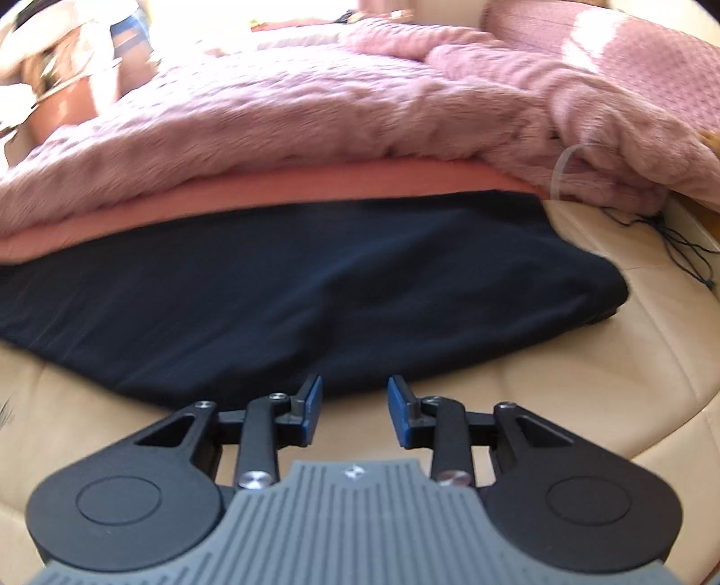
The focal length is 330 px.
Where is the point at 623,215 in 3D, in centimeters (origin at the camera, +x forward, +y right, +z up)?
(36.9, 40.0, 12.6)

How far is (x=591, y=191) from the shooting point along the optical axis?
368 millimetres

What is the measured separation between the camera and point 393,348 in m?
0.216

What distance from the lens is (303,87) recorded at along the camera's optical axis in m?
0.430

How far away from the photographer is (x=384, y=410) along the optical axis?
19.8cm

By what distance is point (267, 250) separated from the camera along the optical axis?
298 millimetres

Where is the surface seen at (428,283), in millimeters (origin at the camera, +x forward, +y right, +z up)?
(262, 59, 14)

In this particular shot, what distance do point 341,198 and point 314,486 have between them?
1.173 ft

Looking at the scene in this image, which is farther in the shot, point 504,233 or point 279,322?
point 504,233

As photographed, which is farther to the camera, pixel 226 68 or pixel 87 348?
pixel 226 68

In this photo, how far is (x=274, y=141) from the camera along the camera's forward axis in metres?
0.382

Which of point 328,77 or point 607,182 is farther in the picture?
point 328,77

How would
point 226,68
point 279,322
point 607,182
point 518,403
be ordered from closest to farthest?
point 518,403 < point 279,322 < point 607,182 < point 226,68

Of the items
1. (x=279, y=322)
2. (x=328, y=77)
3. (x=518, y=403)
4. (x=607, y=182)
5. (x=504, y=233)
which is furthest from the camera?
(x=328, y=77)

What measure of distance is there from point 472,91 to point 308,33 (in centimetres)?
190.1

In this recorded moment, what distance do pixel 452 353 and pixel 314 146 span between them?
31.6cm

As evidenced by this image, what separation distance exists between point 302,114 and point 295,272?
0.785 ft

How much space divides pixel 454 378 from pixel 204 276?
0.729ft

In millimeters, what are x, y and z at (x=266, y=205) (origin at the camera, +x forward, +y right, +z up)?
(345, -95, 102)

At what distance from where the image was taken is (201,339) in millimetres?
229

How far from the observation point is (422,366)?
0.208 m

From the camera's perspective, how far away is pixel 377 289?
0.256 m

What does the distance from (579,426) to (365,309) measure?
0.177m
